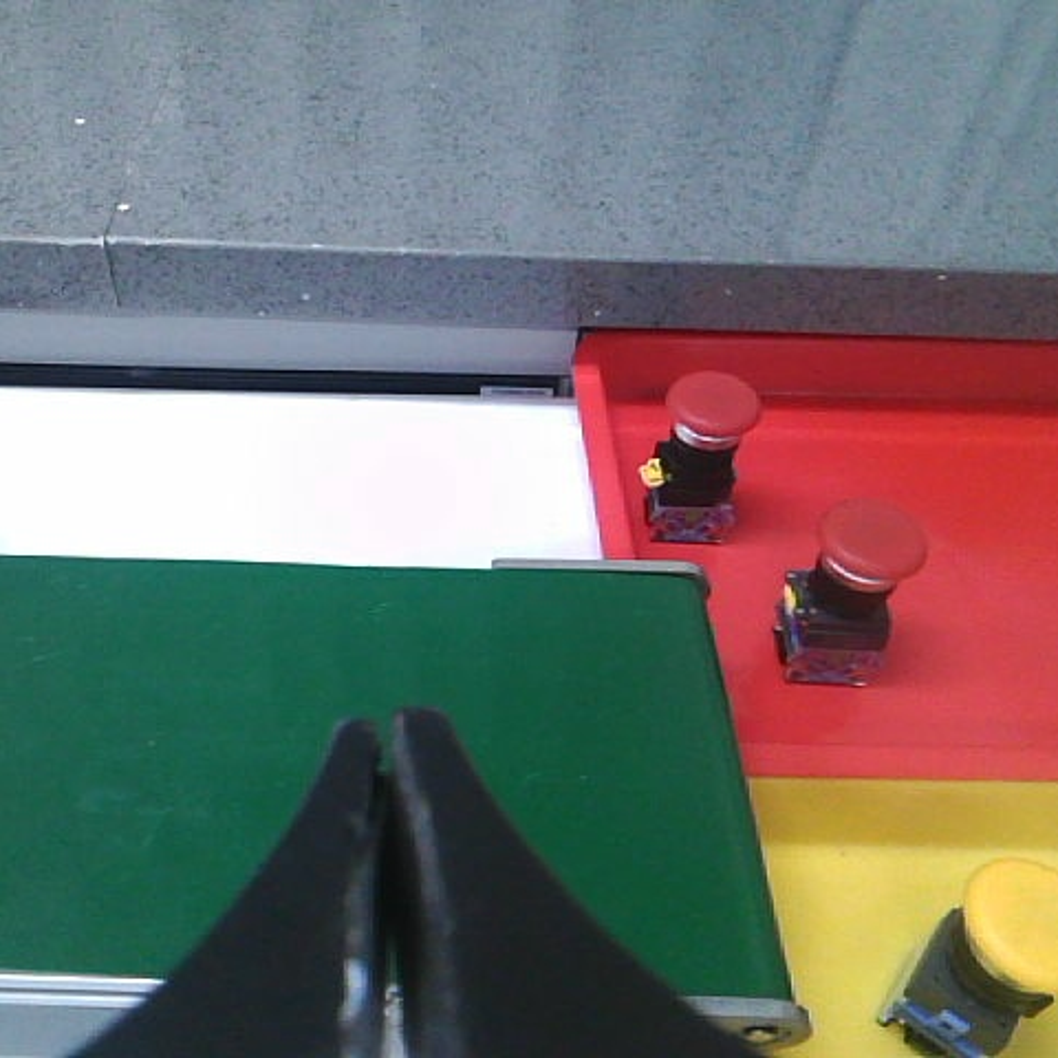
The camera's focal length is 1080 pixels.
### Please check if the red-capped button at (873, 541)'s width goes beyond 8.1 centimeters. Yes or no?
No.

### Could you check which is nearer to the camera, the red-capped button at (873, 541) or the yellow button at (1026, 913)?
Closer: the yellow button

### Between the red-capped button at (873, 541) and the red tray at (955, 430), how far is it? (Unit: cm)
About 18.9 centimeters.

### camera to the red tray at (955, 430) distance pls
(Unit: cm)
About 54.3 centimeters.

